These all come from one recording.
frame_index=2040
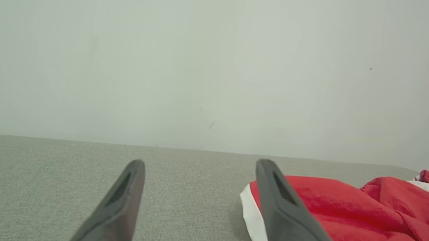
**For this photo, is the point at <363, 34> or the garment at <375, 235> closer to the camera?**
the garment at <375, 235>

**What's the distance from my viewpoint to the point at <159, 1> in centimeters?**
approximately 52 cm

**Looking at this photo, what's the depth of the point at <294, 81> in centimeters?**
approximately 65 cm

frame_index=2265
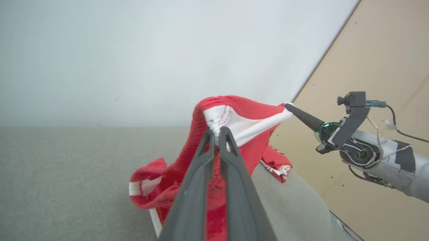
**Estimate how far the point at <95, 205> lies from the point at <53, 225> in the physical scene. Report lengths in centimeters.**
approximately 5 cm

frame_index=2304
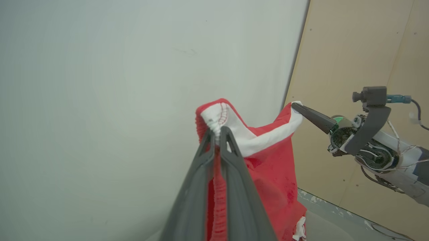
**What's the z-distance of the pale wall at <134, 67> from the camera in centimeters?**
approximately 37 cm

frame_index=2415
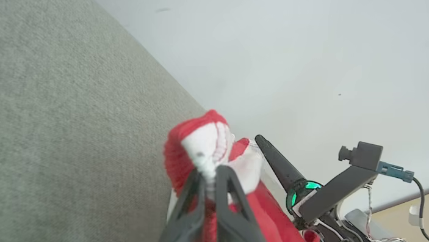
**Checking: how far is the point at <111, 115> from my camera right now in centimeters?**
approximately 17 cm

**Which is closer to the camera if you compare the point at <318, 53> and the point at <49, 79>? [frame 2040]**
the point at <49, 79>

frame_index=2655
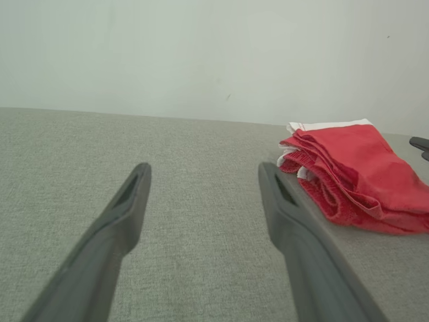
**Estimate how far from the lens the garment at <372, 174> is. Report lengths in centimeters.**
approximately 27 cm

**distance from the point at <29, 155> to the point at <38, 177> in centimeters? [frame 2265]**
approximately 5 cm

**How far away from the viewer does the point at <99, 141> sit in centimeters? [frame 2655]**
approximately 32 cm

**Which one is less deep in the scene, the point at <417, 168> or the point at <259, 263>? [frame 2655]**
the point at <259, 263>

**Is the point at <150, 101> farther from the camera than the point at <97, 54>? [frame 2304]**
yes

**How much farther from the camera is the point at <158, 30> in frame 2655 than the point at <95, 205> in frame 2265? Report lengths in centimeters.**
29 cm

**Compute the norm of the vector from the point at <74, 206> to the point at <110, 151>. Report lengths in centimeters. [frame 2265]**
approximately 12 cm

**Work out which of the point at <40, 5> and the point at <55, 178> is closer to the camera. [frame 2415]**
the point at <55, 178>

